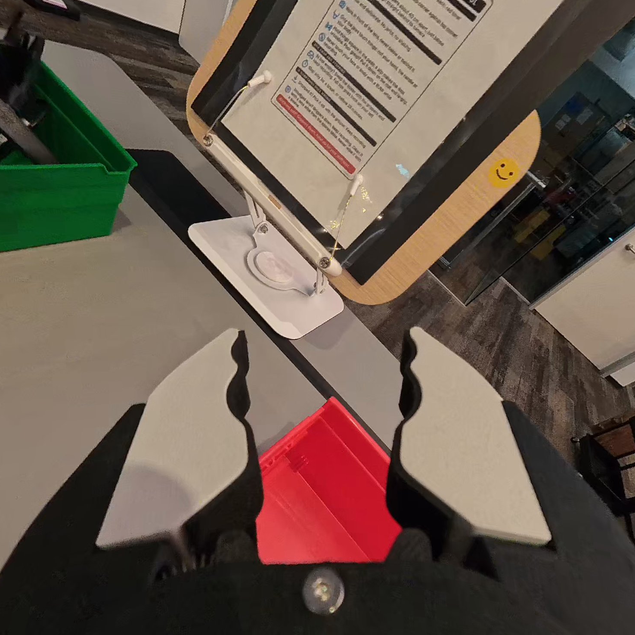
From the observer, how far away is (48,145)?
44.1 cm

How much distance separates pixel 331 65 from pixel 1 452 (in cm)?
43.9

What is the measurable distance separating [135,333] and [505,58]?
423 mm

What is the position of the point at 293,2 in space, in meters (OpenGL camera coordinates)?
(-0.023, 0.308, -0.378)

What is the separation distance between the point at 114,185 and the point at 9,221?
3.78 inches

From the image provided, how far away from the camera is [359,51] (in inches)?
14.09

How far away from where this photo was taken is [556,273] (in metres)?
3.45

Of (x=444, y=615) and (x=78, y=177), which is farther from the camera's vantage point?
(x=78, y=177)

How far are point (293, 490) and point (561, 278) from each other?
399.1cm

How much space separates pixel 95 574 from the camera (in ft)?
0.17

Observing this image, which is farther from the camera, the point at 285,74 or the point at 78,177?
the point at 285,74

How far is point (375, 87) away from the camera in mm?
355

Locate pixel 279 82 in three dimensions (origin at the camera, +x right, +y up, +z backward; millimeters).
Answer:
(-38, 241, -391)

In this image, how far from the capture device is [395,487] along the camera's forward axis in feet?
0.23

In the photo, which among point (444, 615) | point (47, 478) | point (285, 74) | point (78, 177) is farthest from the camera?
point (285, 74)

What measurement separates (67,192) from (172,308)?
141 millimetres

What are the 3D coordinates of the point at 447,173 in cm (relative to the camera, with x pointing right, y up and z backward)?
(12.3, 13.2, -33.8)

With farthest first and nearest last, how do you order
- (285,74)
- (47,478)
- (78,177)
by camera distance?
(285,74), (78,177), (47,478)

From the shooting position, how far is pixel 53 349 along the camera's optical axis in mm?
316

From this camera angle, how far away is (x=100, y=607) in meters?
0.05

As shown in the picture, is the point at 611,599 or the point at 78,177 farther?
the point at 78,177

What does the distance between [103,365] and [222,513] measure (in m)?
0.32

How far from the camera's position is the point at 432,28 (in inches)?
13.05
